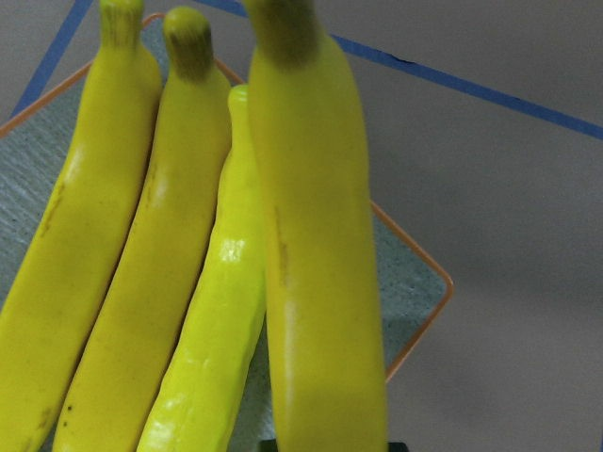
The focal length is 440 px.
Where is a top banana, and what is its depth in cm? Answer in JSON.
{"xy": [323, 310], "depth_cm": 11.8}
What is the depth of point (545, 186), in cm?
29.6
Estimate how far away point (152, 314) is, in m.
0.18
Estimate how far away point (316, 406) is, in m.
0.12
